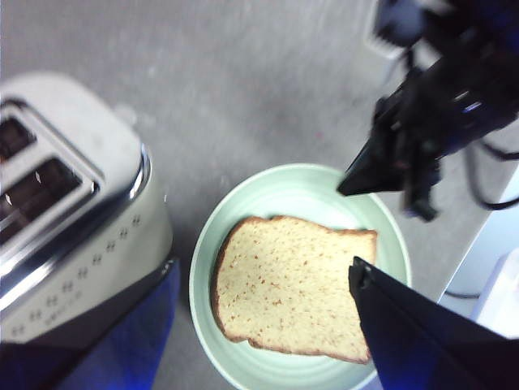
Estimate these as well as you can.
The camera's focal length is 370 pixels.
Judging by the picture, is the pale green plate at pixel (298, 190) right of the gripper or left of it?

Right.

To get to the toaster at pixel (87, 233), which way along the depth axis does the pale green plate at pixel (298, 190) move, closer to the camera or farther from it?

Closer.

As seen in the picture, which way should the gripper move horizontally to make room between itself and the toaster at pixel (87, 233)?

Right.

